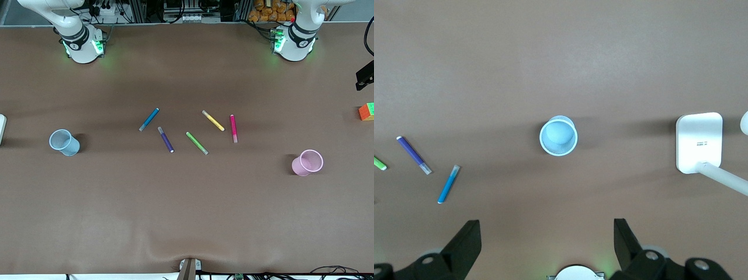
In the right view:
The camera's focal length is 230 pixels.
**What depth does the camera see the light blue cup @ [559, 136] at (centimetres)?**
61.8 cm

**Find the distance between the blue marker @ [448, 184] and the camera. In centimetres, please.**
65.3 cm

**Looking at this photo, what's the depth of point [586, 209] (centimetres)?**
67.5 cm

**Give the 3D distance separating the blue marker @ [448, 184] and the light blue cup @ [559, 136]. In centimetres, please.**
35.2 cm

